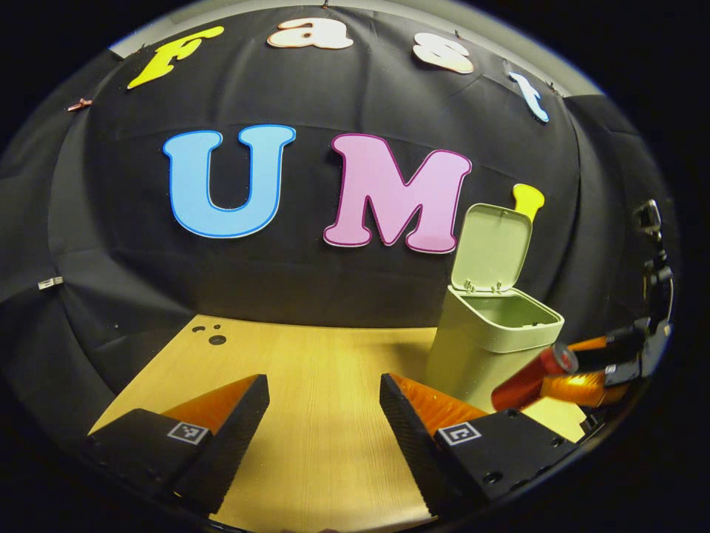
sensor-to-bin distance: 321 millimeters
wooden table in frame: Yes
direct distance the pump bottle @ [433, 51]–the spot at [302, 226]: Not in frame
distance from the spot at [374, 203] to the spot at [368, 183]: 56 millimeters
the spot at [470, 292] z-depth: 469 millimeters
